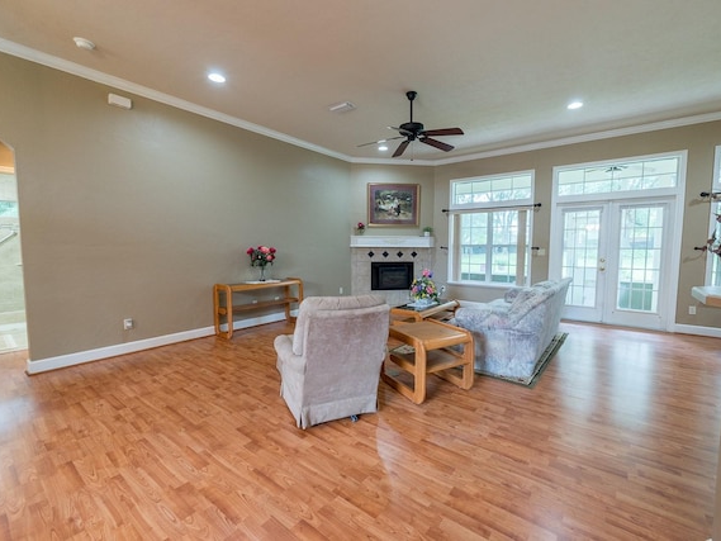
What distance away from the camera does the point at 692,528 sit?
1367 millimetres

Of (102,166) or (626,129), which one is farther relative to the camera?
(626,129)

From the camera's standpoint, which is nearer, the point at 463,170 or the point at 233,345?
the point at 233,345

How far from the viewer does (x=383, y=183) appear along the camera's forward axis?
6.66 meters

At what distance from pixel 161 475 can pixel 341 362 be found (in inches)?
47.1

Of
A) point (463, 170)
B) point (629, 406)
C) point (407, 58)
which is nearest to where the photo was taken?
point (629, 406)

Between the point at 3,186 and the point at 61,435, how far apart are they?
5.17m

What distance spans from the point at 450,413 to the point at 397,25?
10.6 ft

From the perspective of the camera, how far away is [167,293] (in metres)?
4.23

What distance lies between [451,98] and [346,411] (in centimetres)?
379

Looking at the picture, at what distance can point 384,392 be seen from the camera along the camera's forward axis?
9.30 ft

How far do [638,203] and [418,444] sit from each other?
5195 millimetres

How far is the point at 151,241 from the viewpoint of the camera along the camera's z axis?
4.08 metres

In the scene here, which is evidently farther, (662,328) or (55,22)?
(662,328)

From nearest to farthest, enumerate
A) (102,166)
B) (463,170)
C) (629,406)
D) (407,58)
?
(629,406) < (407,58) < (102,166) < (463,170)

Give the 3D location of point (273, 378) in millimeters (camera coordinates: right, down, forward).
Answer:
(-860, 1081, 3195)

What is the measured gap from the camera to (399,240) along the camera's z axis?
6557 mm

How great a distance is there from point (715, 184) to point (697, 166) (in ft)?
1.08

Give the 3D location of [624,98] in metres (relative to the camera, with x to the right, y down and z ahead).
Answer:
(3.32, -2.16, 3.72)

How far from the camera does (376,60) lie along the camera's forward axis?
3117 mm

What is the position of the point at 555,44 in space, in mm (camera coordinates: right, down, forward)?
(1825, -2097, 2799)

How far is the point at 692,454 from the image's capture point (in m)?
1.86

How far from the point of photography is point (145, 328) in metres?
4.05
